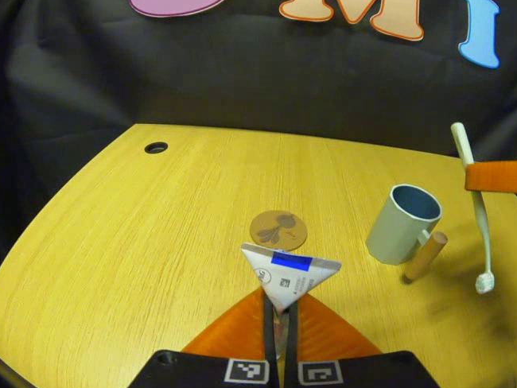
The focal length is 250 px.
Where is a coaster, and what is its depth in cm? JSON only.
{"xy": [278, 230], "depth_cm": 35.6}
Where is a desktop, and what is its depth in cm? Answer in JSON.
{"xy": [117, 261], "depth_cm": 26.4}
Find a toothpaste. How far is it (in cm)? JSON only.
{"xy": [290, 277], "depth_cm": 11.9}
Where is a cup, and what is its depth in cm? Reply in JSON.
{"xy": [403, 223], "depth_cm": 27.4}
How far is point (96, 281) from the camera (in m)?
0.231
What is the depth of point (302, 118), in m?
0.608
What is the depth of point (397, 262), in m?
0.314
